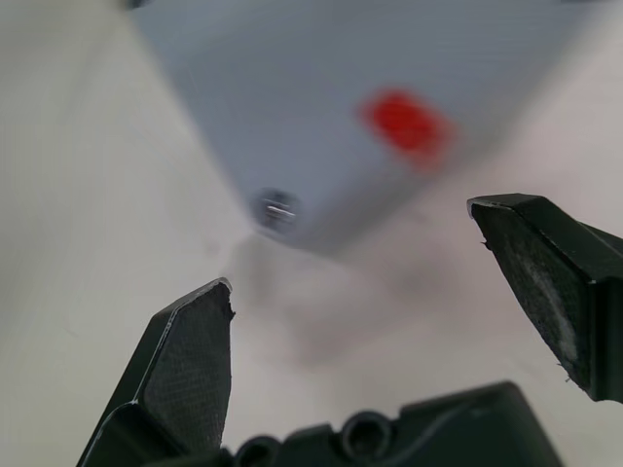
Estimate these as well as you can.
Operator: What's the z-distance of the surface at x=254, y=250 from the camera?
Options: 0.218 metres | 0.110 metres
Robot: 0.110 metres
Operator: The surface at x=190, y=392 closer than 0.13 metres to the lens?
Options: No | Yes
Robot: Yes
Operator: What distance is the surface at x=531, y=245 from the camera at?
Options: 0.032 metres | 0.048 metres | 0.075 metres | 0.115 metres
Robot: 0.075 metres
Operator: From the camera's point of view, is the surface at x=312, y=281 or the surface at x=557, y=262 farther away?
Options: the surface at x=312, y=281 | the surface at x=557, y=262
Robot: the surface at x=312, y=281
